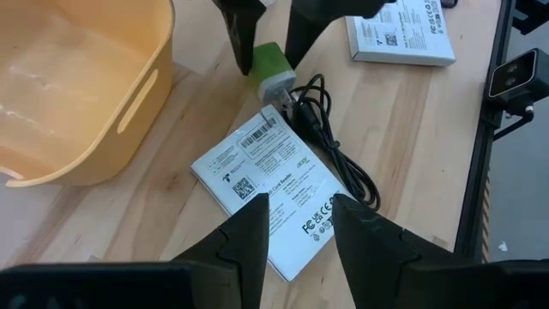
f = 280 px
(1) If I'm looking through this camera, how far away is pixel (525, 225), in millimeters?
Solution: 1361mm.
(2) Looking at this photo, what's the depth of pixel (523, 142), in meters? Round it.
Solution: 1.50m.
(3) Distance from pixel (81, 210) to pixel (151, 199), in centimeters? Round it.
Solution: 5cm.
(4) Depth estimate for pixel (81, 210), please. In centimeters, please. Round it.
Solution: 19cm.
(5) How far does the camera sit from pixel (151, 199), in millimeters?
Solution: 207mm.
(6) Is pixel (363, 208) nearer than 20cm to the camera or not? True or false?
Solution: True.
